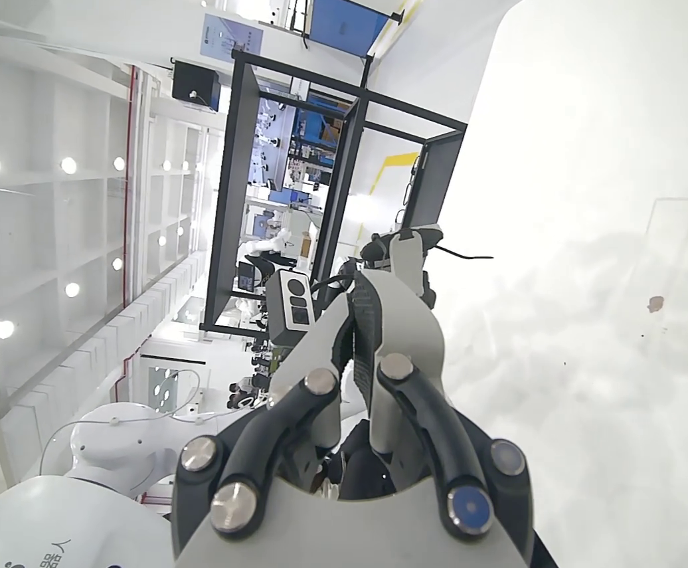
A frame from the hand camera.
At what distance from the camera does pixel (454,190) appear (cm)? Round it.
Estimated at 57 cm.

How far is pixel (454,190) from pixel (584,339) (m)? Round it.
~0.36 m

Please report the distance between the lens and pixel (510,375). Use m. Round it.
It's 0.37 m away.

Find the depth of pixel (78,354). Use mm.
3355 mm from the camera.

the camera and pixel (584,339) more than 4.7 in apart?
Yes.

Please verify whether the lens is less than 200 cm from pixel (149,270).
No.

